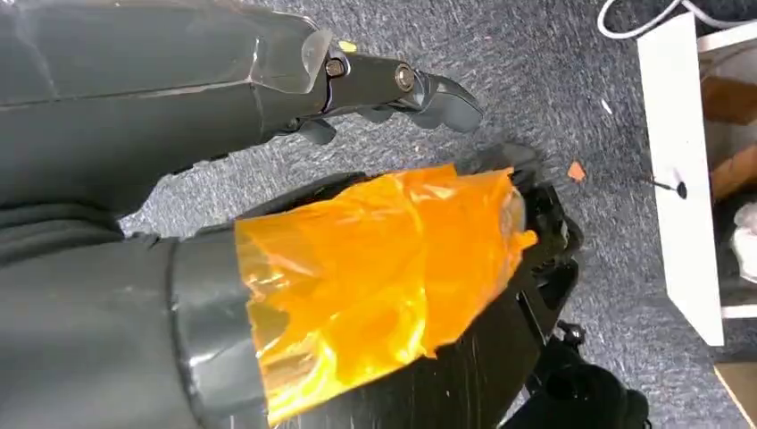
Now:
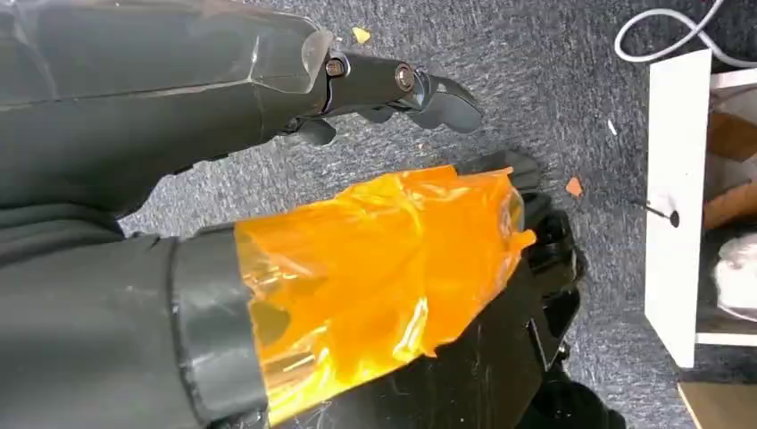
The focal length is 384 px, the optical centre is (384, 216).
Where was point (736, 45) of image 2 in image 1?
[723, 8]
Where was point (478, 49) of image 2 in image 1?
[463, 46]
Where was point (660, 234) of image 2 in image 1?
[670, 208]
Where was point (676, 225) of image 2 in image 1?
[684, 196]
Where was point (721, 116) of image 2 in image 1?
[716, 81]
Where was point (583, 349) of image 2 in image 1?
[608, 339]
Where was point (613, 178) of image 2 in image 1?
[615, 158]
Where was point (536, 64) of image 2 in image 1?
[522, 54]
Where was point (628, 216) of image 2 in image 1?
[636, 195]
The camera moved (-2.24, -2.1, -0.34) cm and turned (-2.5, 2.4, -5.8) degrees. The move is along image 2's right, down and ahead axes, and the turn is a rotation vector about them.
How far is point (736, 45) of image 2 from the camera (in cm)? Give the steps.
Same point in image 1: (723, 8)
Lens distortion: small
Corrected for the turn = (723, 8) rotated by (2.5, -2.4, 5.8) degrees = (722, 28)
Shift in y = 28 - 45 = -17 px
Pixels from centre = 28 - 216 = -188 px
Depth = (focal length * move down - pixels from centre * move ahead) / shift = (384 * (-2.1) - (-188) * (-0.34)) / (-17) = (-806.4 - 63.92) / (-17) = -870.32 / (-17) = 51.2 cm
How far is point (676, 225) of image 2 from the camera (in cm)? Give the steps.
Same point in image 1: (684, 196)
Lens distortion: small
Corrected for the turn = (684, 196) rotated by (2.5, -2.4, 5.8) degrees = (661, 209)
Shift in y = 209 - 225 = -16 px
Pixels from centre = 209 - 216 = -7 px
Depth = (focal length * move down - pixels from centre * move ahead) / shift = (384 * (-2.1) - (-7) * (-0.34)) / (-16) = (-806.4 - 2.38) / (-16) = -808.78 / (-16) = 50.5 cm
